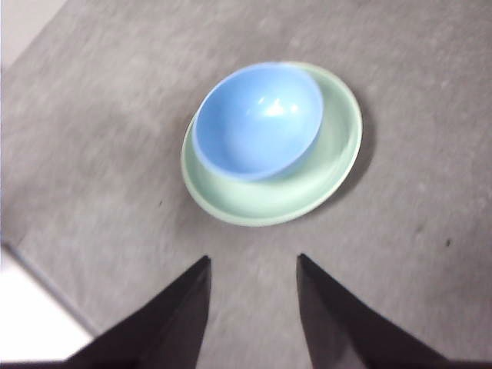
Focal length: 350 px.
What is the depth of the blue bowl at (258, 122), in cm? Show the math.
Physical span ≈ 12.4 cm
Edge pixels: (239, 178), (277, 63)
Span in the image = √((277 - 239)² + (178 - 63)²) = 121 px
Distance from the camera = focal length · physical span / span in the image = 350 · 12.4 / 121 = 35.9 cm
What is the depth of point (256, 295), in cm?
33.1
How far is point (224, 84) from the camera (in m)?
0.37
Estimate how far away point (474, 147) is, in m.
0.32
